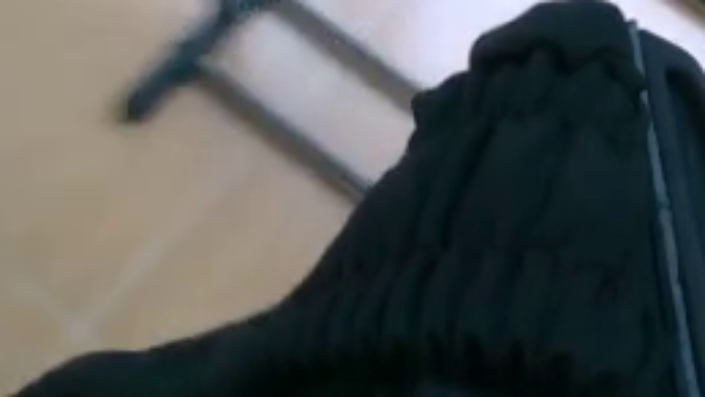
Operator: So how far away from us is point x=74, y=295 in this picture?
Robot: around 120.7 cm
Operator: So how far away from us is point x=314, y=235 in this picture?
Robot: around 122.9 cm
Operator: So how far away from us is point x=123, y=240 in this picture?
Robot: around 123.0 cm
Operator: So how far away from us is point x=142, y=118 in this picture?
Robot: around 126.7 cm
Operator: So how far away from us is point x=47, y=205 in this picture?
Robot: around 124.7 cm
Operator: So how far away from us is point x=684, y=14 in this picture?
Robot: around 121.1 cm
